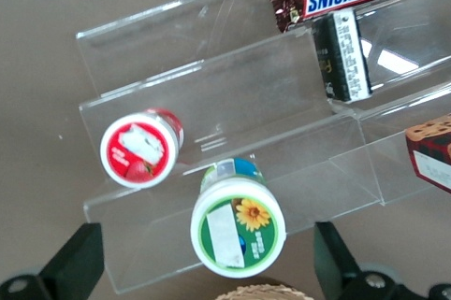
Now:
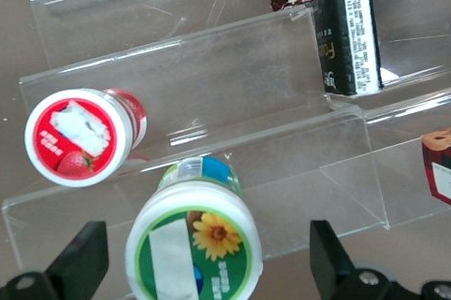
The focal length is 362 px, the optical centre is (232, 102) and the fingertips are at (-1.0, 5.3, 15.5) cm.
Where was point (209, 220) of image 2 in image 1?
[247, 203]
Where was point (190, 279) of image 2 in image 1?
[237, 245]
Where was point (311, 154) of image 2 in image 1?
[317, 150]
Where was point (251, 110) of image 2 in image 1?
[267, 116]
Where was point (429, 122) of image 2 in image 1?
[413, 117]
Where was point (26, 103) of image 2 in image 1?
[86, 124]
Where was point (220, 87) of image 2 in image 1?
[241, 99]
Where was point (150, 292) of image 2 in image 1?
[210, 256]
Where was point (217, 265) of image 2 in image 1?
[254, 234]
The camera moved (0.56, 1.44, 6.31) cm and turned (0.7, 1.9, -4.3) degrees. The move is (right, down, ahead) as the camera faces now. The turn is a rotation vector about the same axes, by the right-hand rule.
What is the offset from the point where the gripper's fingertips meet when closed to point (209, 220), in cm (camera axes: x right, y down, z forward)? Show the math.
Same point in image 1: (247, 203)
Lens distortion: small
Corrected for the turn = (247, 203) rotated by (-0.7, -1.9, 4.3) degrees = (227, 208)
Shift in x = 227 - 209 = 18 px
Pixels from centre = 227 - 232 = -5 px
Depth = (focal length * move right - pixels from centre * move ahead) / shift = (362 * 0.56 - (-5) * 6.31) / 18 = (202.72 - (-31.55)) / 18 = 234.27 / 18 = 13.0 cm
Right of the camera = (x - centre x) * depth / focal length = (209 - 232) * 13.0 / 362 = -0.8 cm
Down from the camera = (y - centre y) * depth / focal length = (220 - 102) * 13.0 / 362 = 4.2 cm
Offset = (right, down, depth) - fingertips = (-0.8, 4.2, 13.0) - (-1.0, 5.3, 15.5) = (0.2, -1.1, -2.5) cm
Between the fingers? maybe
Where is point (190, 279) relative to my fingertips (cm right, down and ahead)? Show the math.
Same point in image 1: (237, 245)
Lens distortion: small
Corrected for the turn = (237, 245) rotated by (-0.7, -1.9, 4.3) degrees = (214, 250)
Shift in y = 250 - 279 = -29 px
Pixels from centre = 250 - 102 = 148 px
Depth = (focal length * move down - pixels from centre * move ahead) / shift = (362 * 1.44 - 148 * 6.31) / (-29) = (521.28 - 933.88) / (-29) = -412.6 / (-29) = 14.2 cm
Right of the camera = (x - centre x) * depth / focal length = (190 - 232) * 14.2 / 362 = -1.6 cm
Down from the camera = (y - centre y) * depth / focal length = (279 - 102) * 14.2 / 362 = 6.9 cm
Offset = (right, down, depth) - fingertips = (-1.6, 6.9, 14.2) - (-1.0, 5.3, 15.5) = (-0.6, 1.6, -1.3) cm
Between the fingers? maybe
